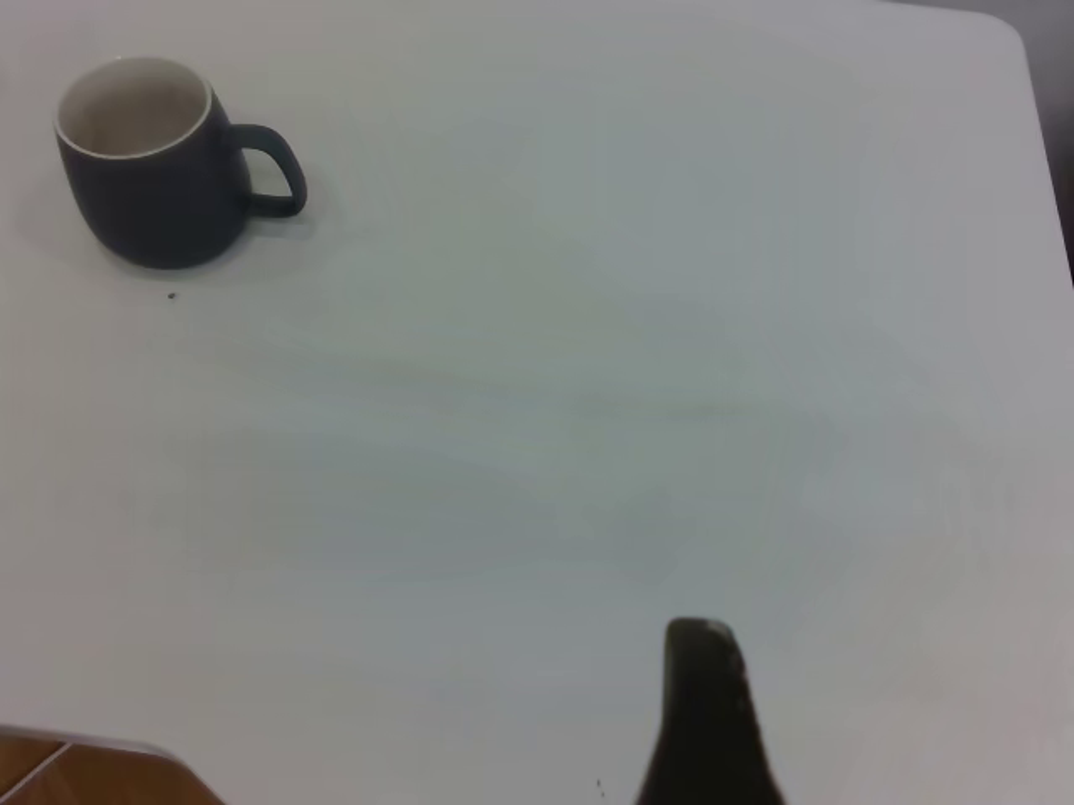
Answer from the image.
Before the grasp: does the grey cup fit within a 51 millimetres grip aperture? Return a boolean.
False

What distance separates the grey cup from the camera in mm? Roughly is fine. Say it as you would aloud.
Five hundred fifteen millimetres

